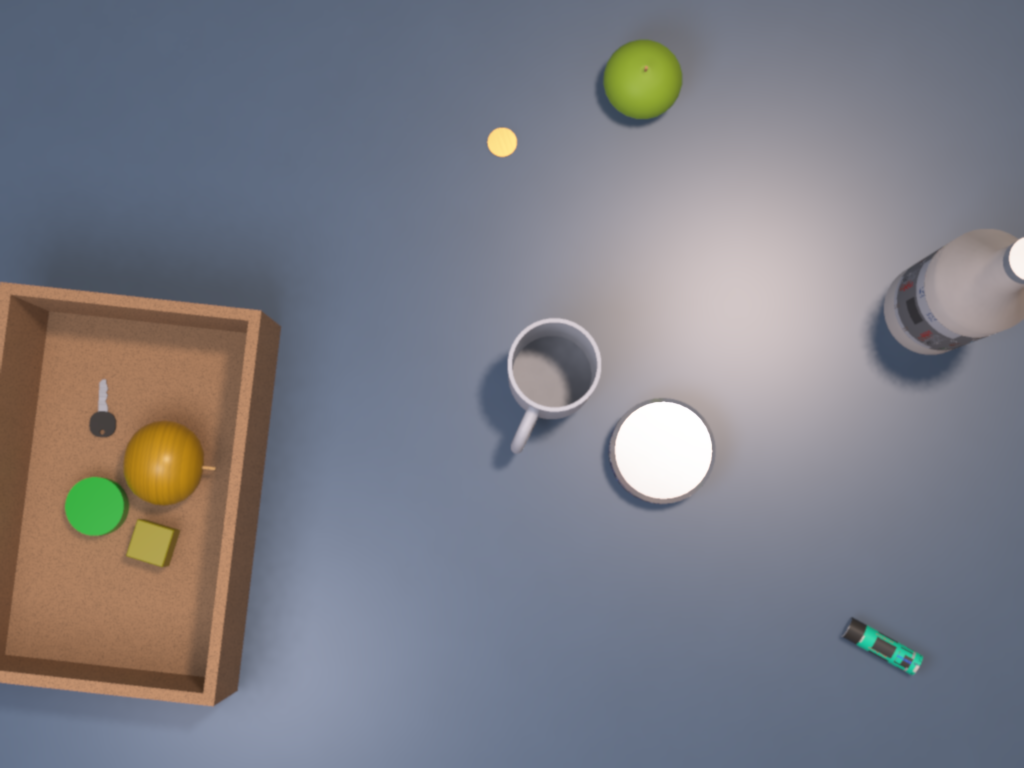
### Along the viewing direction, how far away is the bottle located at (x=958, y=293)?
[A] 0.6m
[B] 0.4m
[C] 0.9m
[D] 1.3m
[D] 1.3m

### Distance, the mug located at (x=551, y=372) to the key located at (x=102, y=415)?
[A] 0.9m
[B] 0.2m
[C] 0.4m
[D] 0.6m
[C] 0.4m

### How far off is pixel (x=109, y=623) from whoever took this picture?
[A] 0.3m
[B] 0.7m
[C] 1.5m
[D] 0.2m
[C] 1.5m

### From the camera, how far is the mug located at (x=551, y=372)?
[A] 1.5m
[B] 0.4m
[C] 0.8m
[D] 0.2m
[A] 1.5m

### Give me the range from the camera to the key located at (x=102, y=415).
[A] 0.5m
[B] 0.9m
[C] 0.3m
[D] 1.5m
[D] 1.5m

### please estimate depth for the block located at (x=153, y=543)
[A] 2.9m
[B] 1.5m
[B] 1.5m

